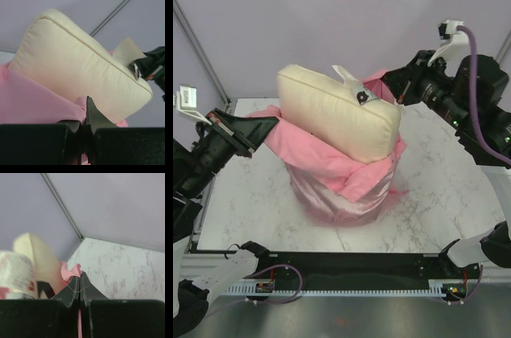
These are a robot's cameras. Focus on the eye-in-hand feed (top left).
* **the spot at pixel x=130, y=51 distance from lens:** 13 in.
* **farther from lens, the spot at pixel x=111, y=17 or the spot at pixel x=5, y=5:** The spot at pixel x=111, y=17.
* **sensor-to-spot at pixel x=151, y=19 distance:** 31 in.
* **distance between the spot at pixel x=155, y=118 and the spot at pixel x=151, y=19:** 23 in.
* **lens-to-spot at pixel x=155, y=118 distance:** 31 in.
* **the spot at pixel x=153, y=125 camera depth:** 31 in.
